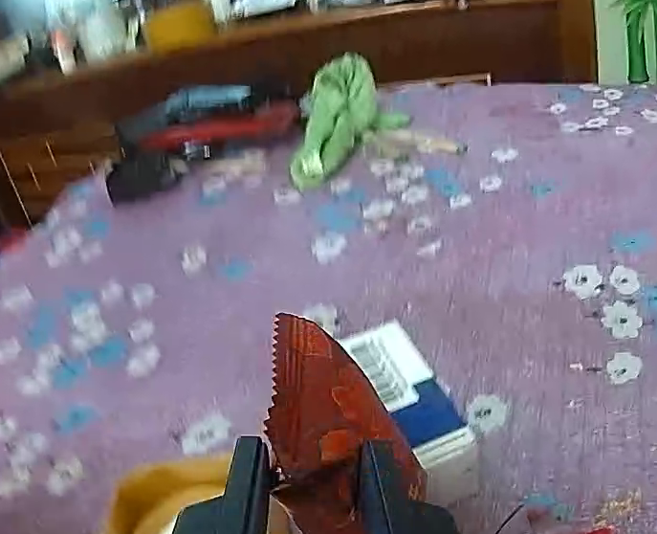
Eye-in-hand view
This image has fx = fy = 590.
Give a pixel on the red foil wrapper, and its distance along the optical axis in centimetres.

x=328, y=399, 13.5 centimeters

